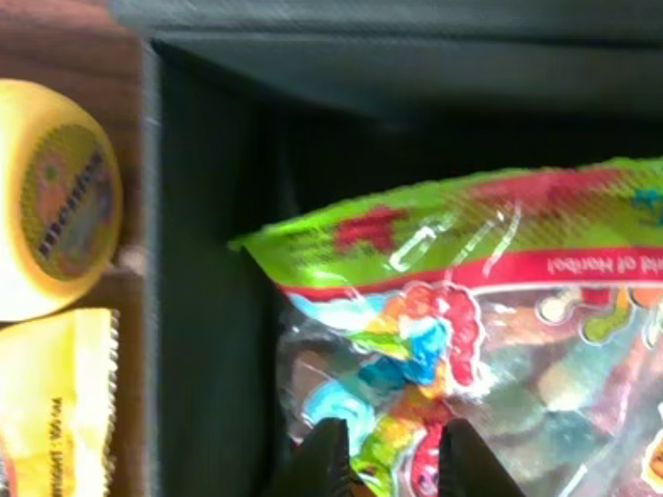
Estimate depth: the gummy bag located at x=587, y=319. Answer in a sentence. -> Seen from the camera, the gummy bag located at x=587, y=319 lies at a depth of 13 cm.
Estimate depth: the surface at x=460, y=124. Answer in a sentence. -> Seen from the camera, the surface at x=460, y=124 lies at a depth of 15 cm.
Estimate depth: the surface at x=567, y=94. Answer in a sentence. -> Seen from the camera, the surface at x=567, y=94 lies at a depth of 11 cm.
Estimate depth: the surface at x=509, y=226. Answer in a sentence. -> Seen from the camera, the surface at x=509, y=226 lies at a depth of 12 cm.
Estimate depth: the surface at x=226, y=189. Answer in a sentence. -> Seen from the camera, the surface at x=226, y=189 lies at a depth of 12 cm.
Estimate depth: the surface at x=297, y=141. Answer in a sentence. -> Seen from the camera, the surface at x=297, y=141 lies at a depth of 16 cm.
